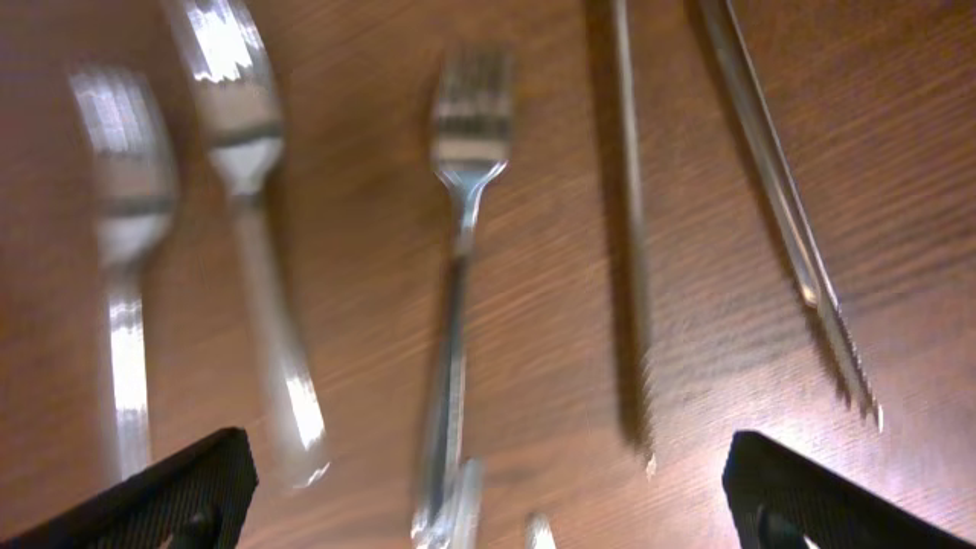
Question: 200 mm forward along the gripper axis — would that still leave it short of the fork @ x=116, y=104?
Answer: No.

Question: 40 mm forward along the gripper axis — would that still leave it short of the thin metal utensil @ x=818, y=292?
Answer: Yes.

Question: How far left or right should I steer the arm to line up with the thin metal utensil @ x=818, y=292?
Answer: Right by 12.6 cm.

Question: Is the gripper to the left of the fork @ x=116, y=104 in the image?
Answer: No.

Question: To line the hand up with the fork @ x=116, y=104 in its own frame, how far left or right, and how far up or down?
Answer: Left by 14.4 cm / up by 5.2 cm.

